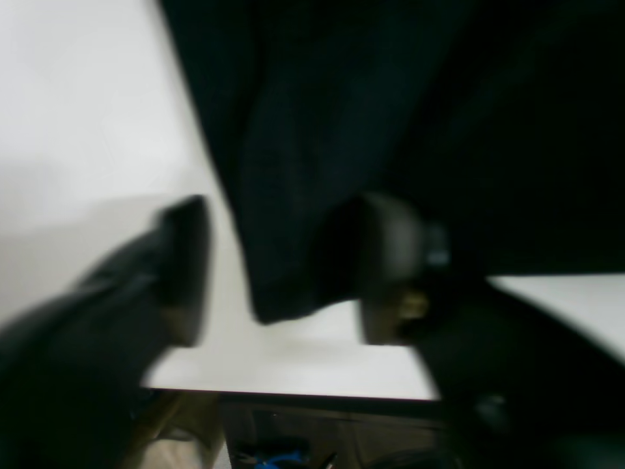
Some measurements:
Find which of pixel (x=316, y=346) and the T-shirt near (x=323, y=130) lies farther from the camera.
Pixel (x=316, y=346)
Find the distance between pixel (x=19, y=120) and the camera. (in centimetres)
14.8 centimetres
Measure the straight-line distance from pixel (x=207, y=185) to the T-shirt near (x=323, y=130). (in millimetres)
48 millimetres
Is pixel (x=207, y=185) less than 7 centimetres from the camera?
Nope
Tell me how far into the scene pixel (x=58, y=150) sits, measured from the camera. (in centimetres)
14.6 centimetres
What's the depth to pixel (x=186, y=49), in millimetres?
110 millimetres
